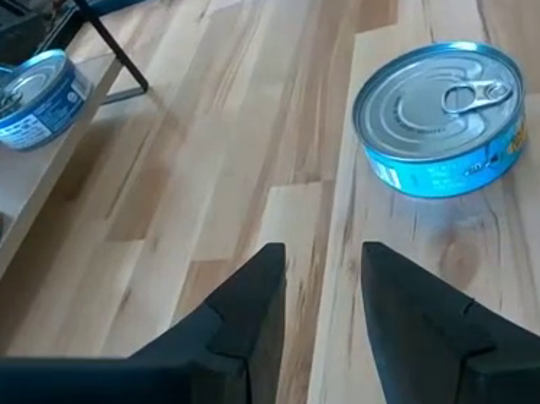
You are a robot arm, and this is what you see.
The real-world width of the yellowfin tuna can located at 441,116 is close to 0.081 m.
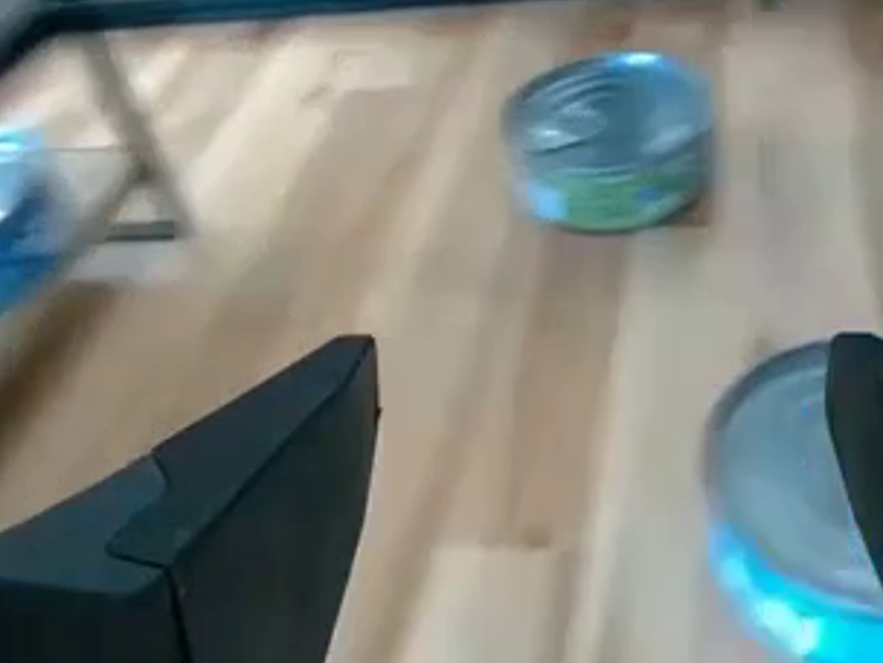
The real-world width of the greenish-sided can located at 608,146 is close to 0.081 m.
